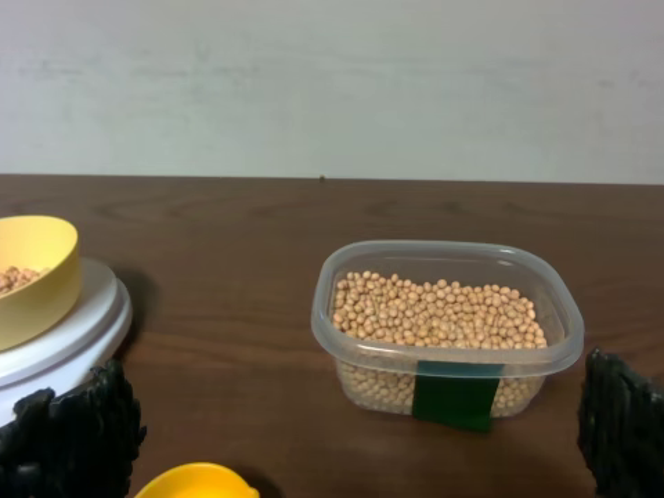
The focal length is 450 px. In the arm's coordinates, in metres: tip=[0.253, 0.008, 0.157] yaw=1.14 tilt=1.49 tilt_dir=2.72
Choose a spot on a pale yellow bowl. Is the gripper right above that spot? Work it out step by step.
Pale yellow bowl: pixel (22, 241)
Where the gripper would land: below the picture
Offset right in the picture: about -0.252 m
Offset up in the picture: about 0.230 m
Picture right, in the arm's axes = (cos(yaw), sin(yaw)) = (cos(1.14), sin(1.14)) = (0.418, 0.909)
Picture up, in the arm's axes = (-sin(yaw), cos(yaw)) = (-0.909, 0.418)
Move = offset right * picture right + offset up * picture up = -0.252 * (0.418, 0.909) + 0.230 * (-0.909, 0.418) = (-0.314, -0.133) m
New position = tip + move = (0.253, 0.008) + (-0.314, -0.133) = (-0.061, -0.125) m
Distance to move = sqrt((-0.314)^2 + (-0.133)^2) = 0.341 m
Lined up (within 0.02 m)? 0.341 >= 0.02, so no
